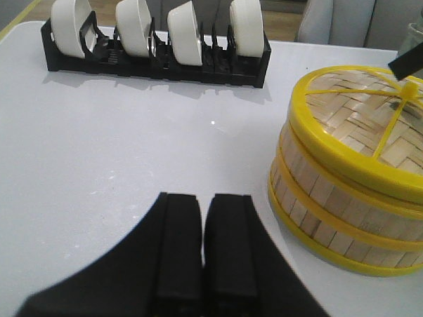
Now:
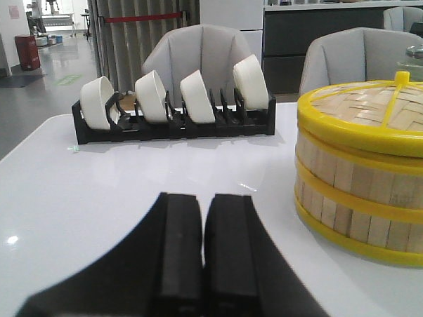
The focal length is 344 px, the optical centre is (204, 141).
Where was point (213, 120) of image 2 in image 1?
[199, 63]
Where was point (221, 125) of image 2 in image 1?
[208, 71]
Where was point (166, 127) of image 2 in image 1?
[147, 64]
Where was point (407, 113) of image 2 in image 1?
[403, 143]
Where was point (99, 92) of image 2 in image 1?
[73, 16]
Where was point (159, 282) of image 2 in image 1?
on the gripper
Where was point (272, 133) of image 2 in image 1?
[261, 86]
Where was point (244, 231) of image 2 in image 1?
on the gripper
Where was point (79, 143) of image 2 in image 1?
[49, 69]
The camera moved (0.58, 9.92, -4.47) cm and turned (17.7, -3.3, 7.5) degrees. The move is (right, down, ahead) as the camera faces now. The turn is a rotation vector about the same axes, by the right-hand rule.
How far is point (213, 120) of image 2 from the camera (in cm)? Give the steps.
Match in image 1: (199, 63)
Lens distortion: small
With the camera's turn undone = (199, 63) rotated by (-17.7, 3.3, -7.5) degrees = (216, 170)
Disparity in y = 170 - 120 = 50 px
Pixels from centre = 170 - 141 = 29 px
Depth = (focal length * move down - pixels from centre * move ahead) / disparity = (344 * 9.92 - 29 * (-4.47)) / 50 = (3412.48 - (-129.63)) / 50 = 3542.11 / 50 = 70.8 cm
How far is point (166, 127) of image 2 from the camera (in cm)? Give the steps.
Match in image 1: (147, 64)
Lens distortion: small
With the camera's turn undone = (147, 64) rotated by (-17.7, 3.3, -7.5) degrees = (166, 178)
Disparity in y = 178 - 127 = 51 px
Pixels from centre = 178 - 141 = 37 px
Depth = (focal length * move down - pixels from centre * move ahead) / disparity = (344 * 9.92 - 37 * (-4.47)) / 51 = (3412.48 - (-165.39)) / 51 = 3577.87 / 51 = 70.2 cm
